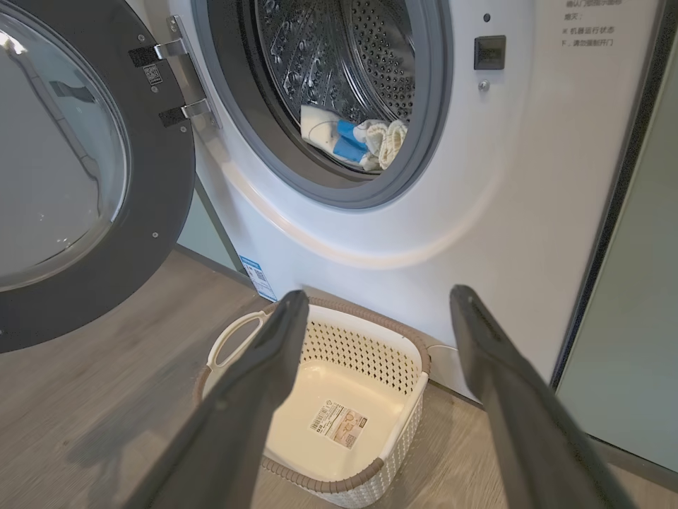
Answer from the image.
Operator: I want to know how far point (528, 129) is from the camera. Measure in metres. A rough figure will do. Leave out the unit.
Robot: 0.22
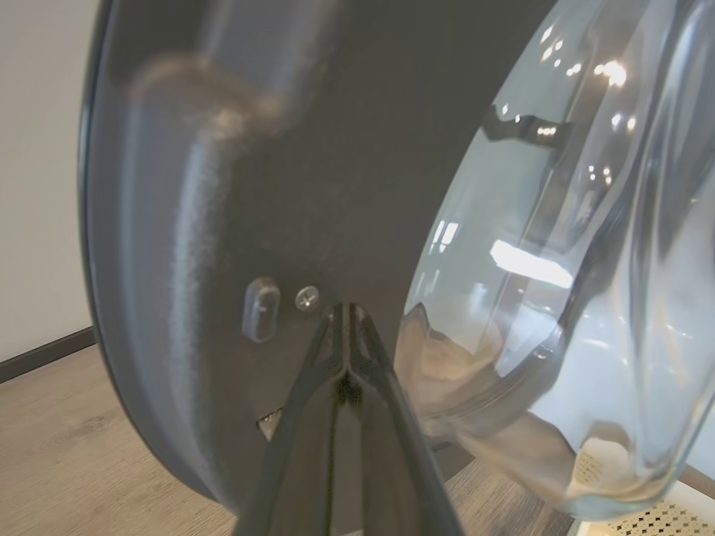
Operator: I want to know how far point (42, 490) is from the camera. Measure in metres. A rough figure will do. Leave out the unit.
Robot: 0.55
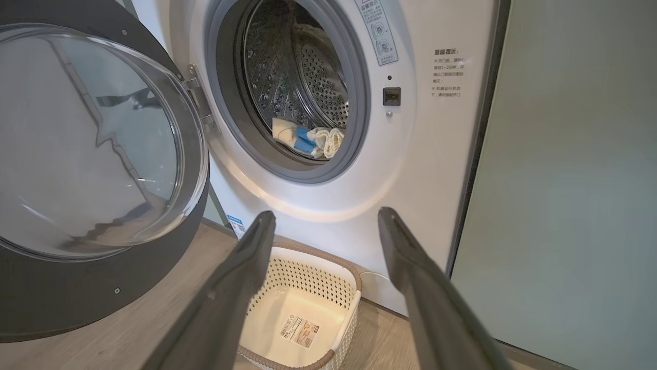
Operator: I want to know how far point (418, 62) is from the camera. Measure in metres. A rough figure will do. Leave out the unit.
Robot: 0.25
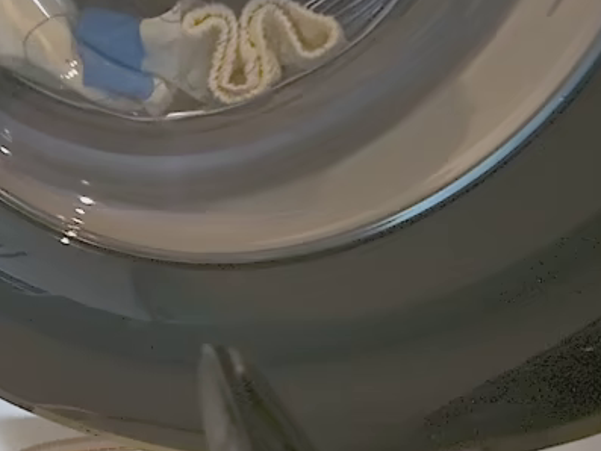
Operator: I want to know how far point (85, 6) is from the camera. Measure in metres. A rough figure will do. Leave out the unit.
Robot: 0.41
